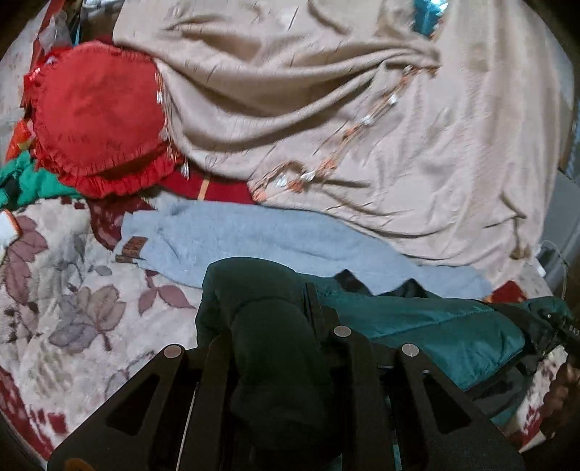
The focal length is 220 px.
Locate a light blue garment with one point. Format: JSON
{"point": [272, 242]}
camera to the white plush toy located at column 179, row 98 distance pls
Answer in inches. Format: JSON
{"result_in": null}
